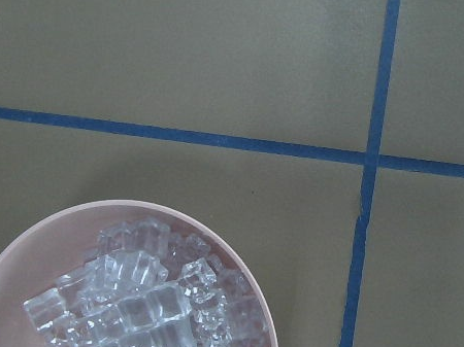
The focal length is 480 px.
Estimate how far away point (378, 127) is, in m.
0.377
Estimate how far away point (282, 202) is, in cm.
38.0
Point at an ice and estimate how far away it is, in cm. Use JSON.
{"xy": [46, 306], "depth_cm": 34.3}
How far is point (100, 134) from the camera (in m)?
0.401
